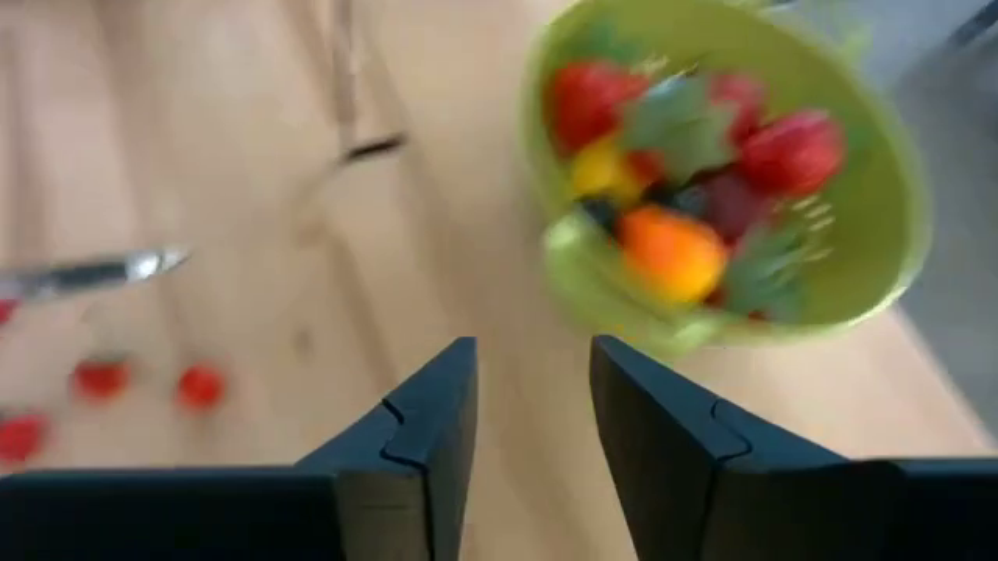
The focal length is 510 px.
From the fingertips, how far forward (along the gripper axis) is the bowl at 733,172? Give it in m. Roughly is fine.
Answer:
0.09
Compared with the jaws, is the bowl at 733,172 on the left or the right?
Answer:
right
